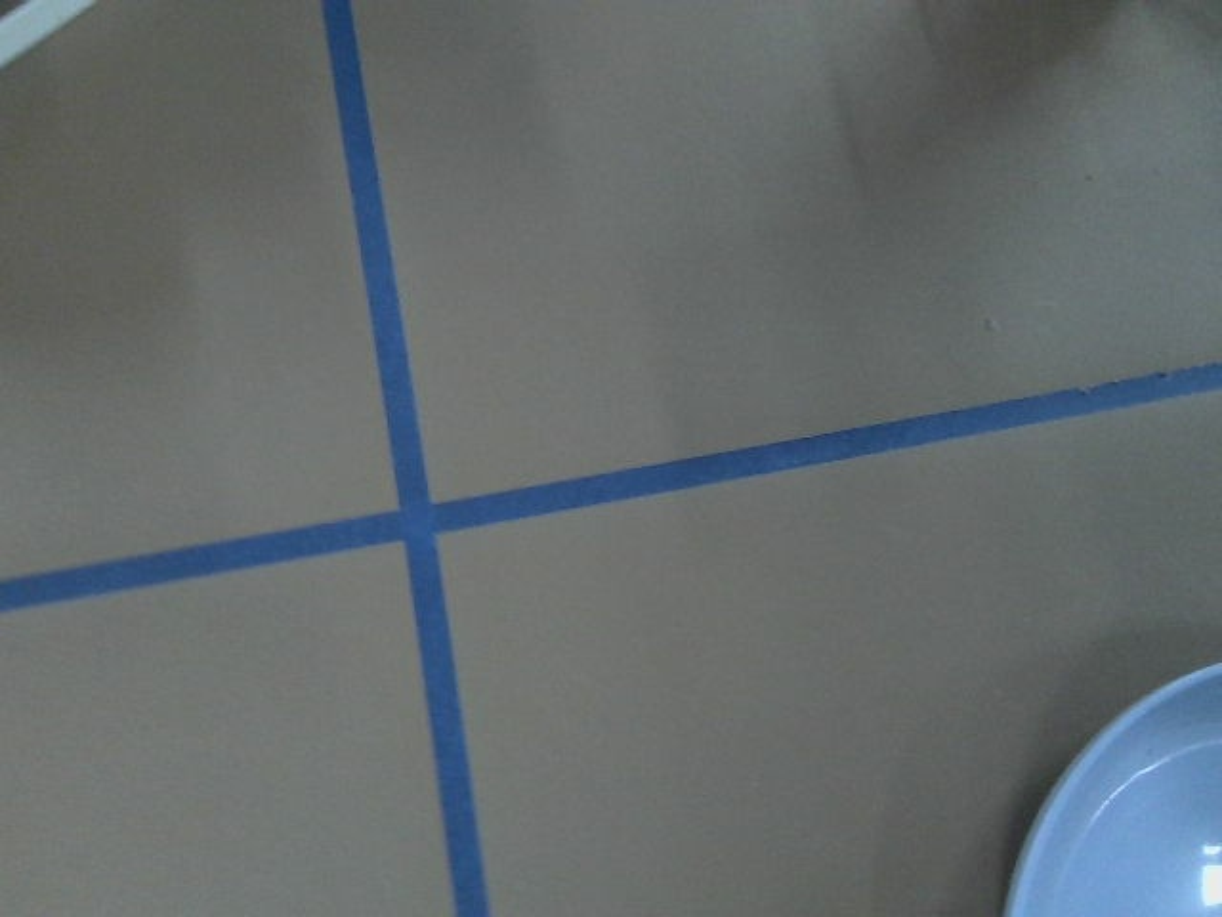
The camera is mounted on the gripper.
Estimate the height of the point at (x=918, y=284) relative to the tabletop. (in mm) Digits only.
0
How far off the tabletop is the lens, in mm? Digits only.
274
